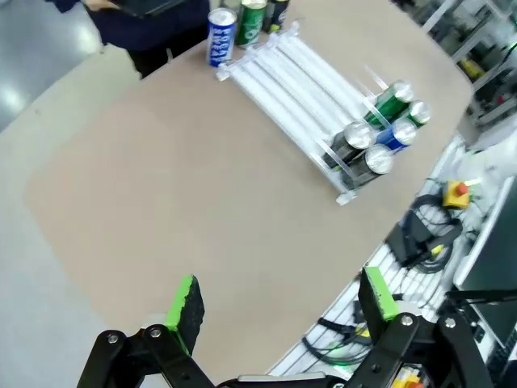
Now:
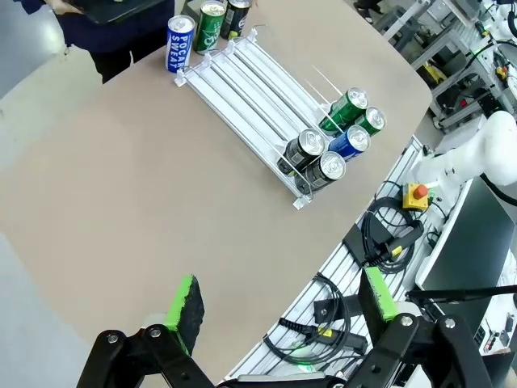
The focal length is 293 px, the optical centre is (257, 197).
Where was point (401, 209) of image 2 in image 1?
[441, 207]
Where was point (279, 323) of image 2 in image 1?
[317, 323]
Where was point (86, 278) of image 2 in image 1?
[125, 272]
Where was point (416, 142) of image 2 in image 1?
[458, 138]
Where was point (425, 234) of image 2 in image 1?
[463, 233]
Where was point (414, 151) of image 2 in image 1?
[454, 148]
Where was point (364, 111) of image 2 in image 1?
[409, 104]
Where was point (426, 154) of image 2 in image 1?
[466, 151]
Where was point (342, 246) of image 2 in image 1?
[383, 245]
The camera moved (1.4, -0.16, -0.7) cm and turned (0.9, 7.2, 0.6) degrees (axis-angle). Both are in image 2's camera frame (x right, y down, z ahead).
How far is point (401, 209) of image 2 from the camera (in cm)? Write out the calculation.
In image 1: (441, 207)
Lens distortion: too large to triangulate
Depth by eye ≈ 85.8 cm
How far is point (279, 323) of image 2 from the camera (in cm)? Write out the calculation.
In image 1: (317, 323)
Lens distortion: too large to triangulate
Depth by eye ≈ 66.2 cm
